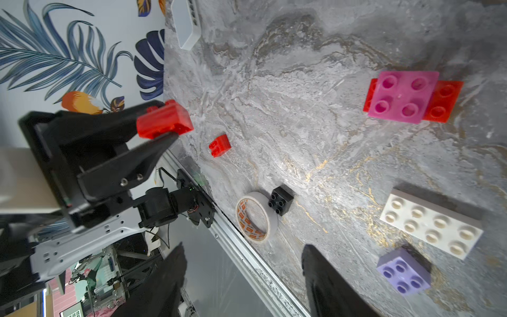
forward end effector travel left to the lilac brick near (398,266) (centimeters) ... 6.0
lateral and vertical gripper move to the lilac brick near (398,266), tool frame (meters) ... right 0.164 and down 0.098
